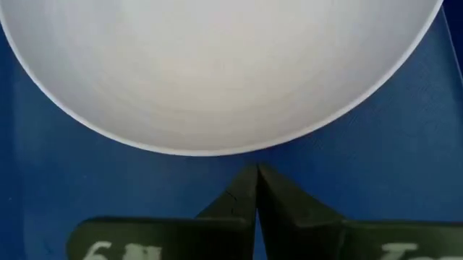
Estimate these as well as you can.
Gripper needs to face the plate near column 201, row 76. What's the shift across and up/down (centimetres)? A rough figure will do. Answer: Left by 3 centimetres / up by 4 centimetres
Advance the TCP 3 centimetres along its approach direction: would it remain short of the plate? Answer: Yes
